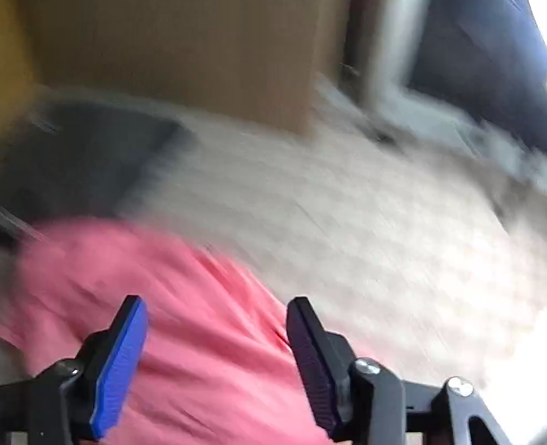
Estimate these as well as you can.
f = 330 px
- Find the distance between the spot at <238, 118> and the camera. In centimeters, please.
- approximately 48.3 centimeters
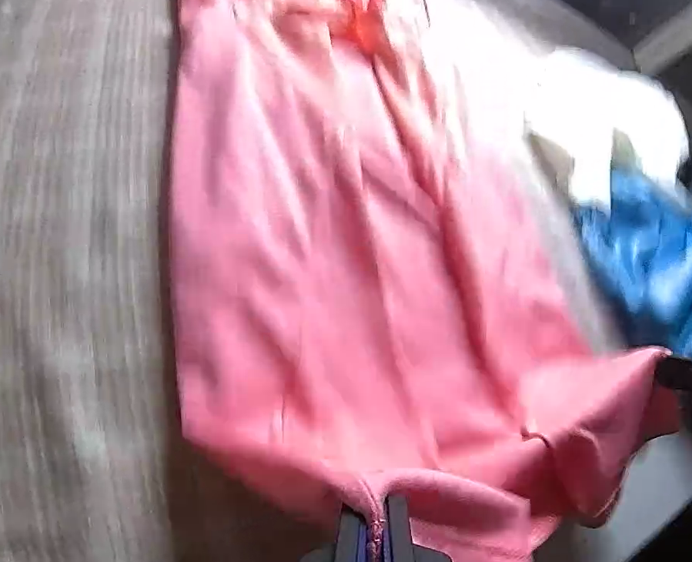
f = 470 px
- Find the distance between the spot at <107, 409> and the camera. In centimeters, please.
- approximately 17.5 centimeters
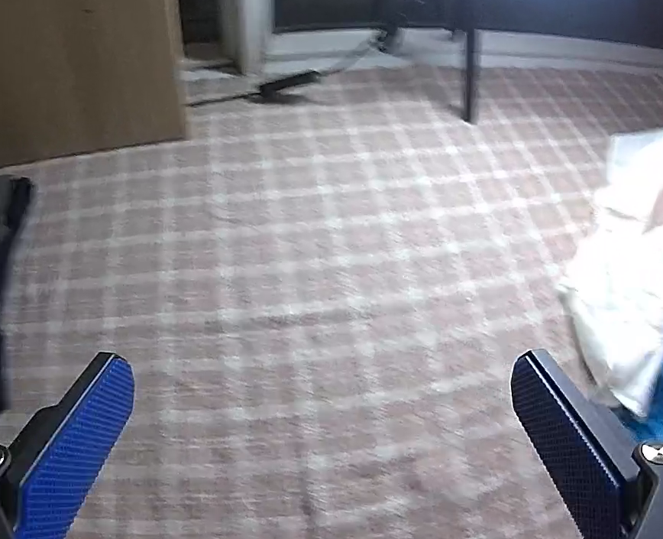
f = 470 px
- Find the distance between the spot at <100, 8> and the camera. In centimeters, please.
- approximately 33.9 centimeters
